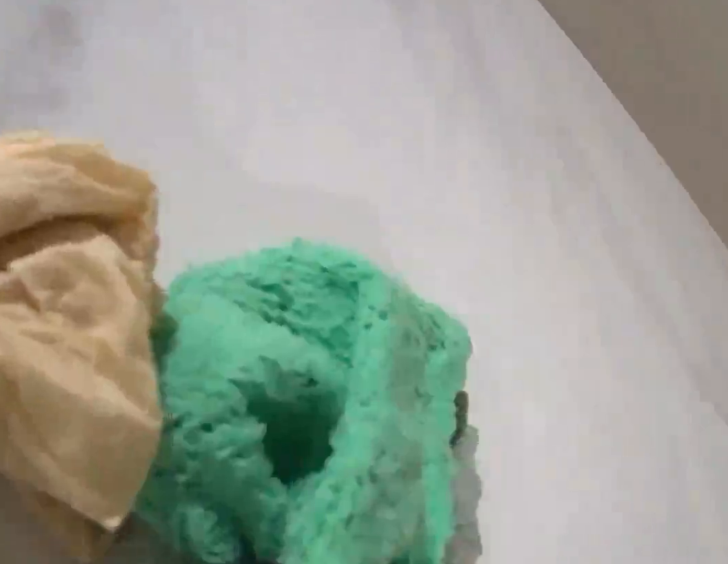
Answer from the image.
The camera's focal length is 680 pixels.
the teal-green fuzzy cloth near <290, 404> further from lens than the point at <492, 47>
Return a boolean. False
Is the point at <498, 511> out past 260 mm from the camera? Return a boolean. False
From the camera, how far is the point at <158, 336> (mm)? About 106 mm.
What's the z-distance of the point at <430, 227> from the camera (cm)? About 24.7 cm.
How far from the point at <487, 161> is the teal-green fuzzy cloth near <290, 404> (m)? About 0.237 m.
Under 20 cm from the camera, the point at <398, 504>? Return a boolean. True
